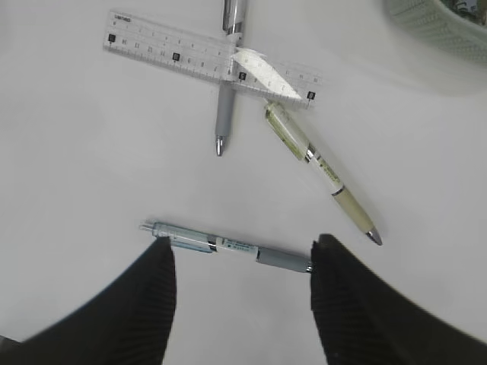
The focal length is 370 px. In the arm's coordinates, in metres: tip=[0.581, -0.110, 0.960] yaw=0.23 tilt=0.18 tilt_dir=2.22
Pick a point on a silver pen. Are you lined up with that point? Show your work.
Silver pen: pixel (236, 28)
Where the gripper would land: (253, 145)
Gap right in the image ≈ -0.013 m
Gap up in the image ≈ 0.082 m
Image right, in the arm's axes = (cos(yaw), sin(yaw)) = (cos(0.23), sin(0.23)) = (0.974, 0.228)
Image up, in the arm's axes = (-sin(yaw), cos(yaw)) = (-0.228, 0.974)
Move = gap right × image right + gap up × image up = -0.013 × (0.974, 0.228) + 0.082 × (-0.228, 0.974) = (-0.031, 0.077) m
New position = tip + move = (0.581, -0.110) + (-0.031, 0.077) = (0.550, -0.033) m
Length of the move = √((-0.031)² + 0.077²) = 0.083 m
Lined up (within 0.02 m)? 0.083 ≥ 0.02, so no
